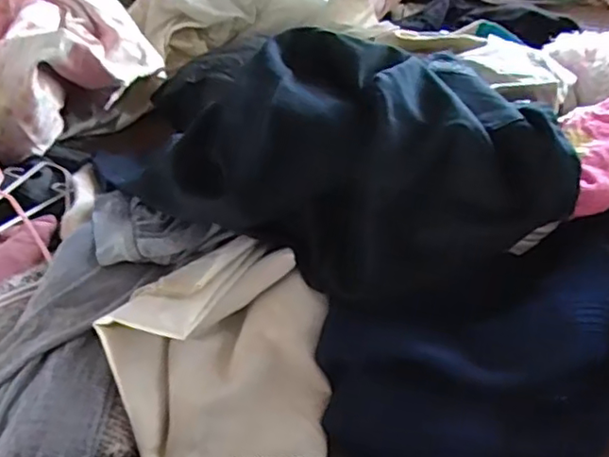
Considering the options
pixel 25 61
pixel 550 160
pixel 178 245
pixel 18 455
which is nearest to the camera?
pixel 18 455

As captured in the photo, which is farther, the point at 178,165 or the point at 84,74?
the point at 84,74

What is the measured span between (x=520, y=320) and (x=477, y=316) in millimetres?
34

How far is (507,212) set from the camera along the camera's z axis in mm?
492

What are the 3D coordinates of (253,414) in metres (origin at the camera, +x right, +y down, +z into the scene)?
(-0.039, 0.144, 0.473)

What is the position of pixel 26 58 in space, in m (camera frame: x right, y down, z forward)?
(-0.322, -0.198, 0.724)

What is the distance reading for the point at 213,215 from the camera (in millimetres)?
516

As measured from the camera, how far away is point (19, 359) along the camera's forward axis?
1.584ft

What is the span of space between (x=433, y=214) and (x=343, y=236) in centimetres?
7.7

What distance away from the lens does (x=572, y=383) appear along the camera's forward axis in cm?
44.4

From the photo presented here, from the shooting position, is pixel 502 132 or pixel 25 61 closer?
pixel 502 132

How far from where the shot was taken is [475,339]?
48.6 centimetres

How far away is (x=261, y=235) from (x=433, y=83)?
20.7 centimetres

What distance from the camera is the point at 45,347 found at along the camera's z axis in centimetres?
48.7

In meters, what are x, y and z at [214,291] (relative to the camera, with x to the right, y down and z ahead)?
(-0.071, 0.050, 0.486)

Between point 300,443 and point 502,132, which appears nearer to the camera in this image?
point 300,443

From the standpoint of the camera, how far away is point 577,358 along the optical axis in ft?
1.463

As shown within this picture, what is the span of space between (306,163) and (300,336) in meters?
0.143

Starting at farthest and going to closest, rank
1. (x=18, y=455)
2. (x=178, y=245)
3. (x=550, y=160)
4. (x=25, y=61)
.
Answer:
(x=25, y=61) → (x=178, y=245) → (x=550, y=160) → (x=18, y=455)

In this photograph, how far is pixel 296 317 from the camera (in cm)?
51.7

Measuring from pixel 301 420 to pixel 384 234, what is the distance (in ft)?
0.534

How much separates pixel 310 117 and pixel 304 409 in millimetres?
237

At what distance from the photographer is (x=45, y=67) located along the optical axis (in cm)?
73.0
